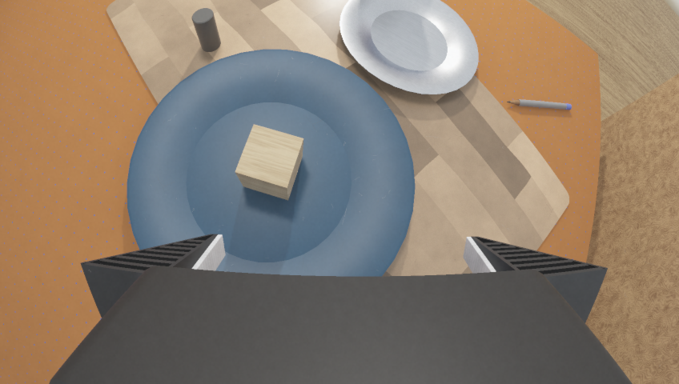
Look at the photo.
- quick q: the cube seen at column 270, row 162 under 40 centimeters from the cam?
- yep
- Quick one: depth of the plate seen at column 331, row 186? Tell me briefly.
- 28.5 centimeters, roughly.
- distance from camera to the pen seen at column 540, row 104? Tell me briefly.
- 34.5 centimeters, roughly.
- What's the straight distance from the plate seen at column 331, row 186 over to the surface at column 656, row 262? Tell me briefly.
- Straight line: 46.9 centimeters.
- Give the depth of the cylinder seen at column 206, row 30 relative to the camera. Tell me briefly.
- Depth: 27.5 centimeters.
- What distance is the surface at column 10, row 144 from the camera at? Tell me briefly.
- Looks like 25.2 centimeters.
- From where this photo was taken, how far away is the surface at column 557, row 158? Tell me briefly.
- Maybe 33.8 centimeters.
